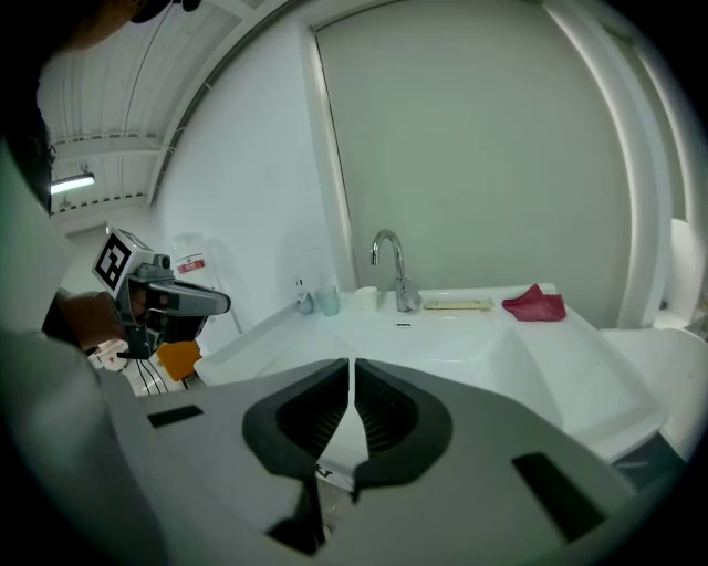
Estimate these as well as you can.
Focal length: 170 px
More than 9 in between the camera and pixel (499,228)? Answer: yes
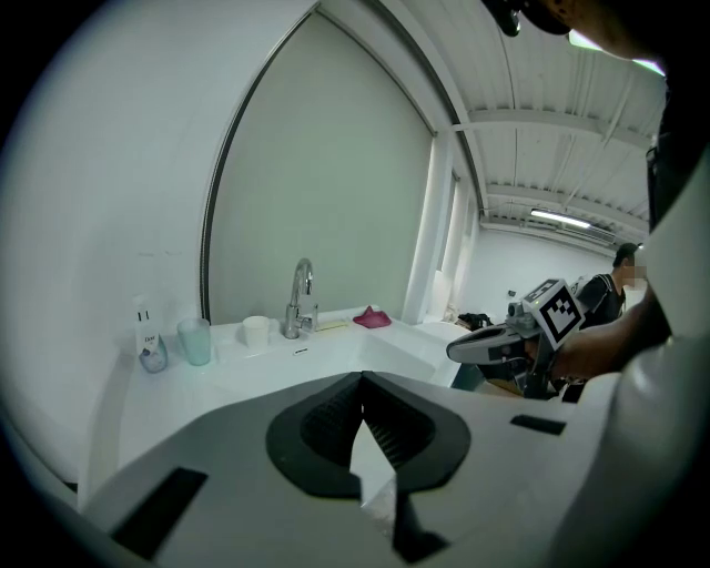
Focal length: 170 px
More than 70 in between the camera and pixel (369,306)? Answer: no
